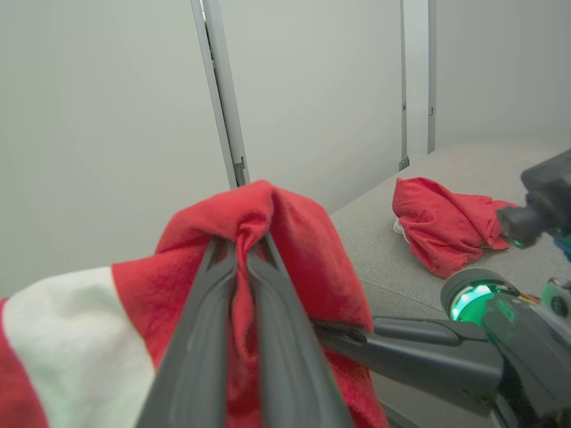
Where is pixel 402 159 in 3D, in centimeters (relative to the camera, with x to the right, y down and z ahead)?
(60.5, -28.6, 158.9)

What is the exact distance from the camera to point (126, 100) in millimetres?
543

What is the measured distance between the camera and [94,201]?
53.1 centimetres

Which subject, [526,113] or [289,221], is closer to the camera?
[289,221]

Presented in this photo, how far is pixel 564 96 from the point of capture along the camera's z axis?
1.03m

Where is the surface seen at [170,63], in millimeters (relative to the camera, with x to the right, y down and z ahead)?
(-251, -332, 599)

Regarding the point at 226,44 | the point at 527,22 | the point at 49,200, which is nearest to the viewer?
the point at 49,200

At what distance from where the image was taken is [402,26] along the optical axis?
128.7 centimetres

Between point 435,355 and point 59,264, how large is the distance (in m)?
0.62

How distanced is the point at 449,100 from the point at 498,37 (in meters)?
0.27

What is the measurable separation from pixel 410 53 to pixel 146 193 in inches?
49.97

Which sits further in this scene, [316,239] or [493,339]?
[493,339]

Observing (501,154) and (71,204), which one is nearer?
(71,204)

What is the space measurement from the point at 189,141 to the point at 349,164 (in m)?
0.74

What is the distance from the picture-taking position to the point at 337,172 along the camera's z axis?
1.17 metres

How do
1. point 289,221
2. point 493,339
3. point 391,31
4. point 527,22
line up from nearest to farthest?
point 289,221 < point 493,339 < point 527,22 < point 391,31

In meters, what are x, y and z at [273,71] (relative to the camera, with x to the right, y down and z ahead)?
(-0.033, -0.412, 0.823)

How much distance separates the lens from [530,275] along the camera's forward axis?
1.411 ft

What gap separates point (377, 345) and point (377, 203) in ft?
2.07

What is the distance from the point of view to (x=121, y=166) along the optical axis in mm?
558

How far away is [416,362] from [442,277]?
0.39m

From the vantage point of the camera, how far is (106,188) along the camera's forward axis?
0.54 m

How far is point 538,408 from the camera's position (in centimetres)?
10.7
